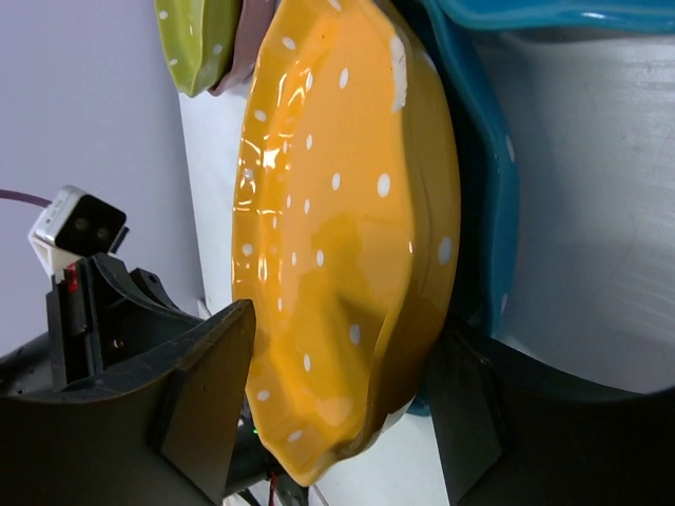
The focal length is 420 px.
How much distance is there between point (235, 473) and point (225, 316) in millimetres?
366

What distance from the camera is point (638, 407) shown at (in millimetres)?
41

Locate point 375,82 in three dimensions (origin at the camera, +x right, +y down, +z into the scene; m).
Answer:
(0.013, -0.054, 0.132)

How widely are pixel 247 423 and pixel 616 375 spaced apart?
418 millimetres

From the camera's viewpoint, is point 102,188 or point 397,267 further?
point 102,188

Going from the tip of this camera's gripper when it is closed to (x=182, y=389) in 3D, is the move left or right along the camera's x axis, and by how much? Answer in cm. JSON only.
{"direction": "left", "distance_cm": 3.1}

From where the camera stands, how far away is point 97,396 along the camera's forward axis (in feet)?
0.203

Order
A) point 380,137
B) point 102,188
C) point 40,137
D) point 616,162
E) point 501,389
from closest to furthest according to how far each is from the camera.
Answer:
point 501,389 → point 616,162 → point 380,137 → point 40,137 → point 102,188

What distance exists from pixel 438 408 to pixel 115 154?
1.847 feet

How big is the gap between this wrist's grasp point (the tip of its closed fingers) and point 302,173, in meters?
0.077

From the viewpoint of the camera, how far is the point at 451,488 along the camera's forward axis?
0.348 feet

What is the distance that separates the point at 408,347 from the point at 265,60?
0.507ft

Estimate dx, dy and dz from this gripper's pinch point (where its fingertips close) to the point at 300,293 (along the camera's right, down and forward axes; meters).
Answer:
(-0.016, 0.000, 0.052)

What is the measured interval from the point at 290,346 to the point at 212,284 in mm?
384

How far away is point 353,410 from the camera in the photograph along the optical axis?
0.151 m

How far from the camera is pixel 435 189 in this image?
99 millimetres

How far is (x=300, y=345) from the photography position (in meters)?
0.201

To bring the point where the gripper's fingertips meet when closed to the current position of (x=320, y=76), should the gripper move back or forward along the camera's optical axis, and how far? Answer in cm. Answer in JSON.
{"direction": "forward", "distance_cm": 2.5}

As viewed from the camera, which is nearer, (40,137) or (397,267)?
(397,267)

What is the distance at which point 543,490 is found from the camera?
62mm

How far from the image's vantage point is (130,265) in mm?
605

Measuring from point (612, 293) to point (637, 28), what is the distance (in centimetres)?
6.5

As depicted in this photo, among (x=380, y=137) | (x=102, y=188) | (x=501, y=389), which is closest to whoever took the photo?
(x=501, y=389)

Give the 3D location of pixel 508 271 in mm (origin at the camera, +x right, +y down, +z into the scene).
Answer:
(53, 6, 127)

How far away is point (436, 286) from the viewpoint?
102 mm

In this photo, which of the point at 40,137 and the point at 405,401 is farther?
the point at 40,137

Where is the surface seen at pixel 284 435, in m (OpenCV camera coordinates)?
(-0.022, 0.081, 0.181)
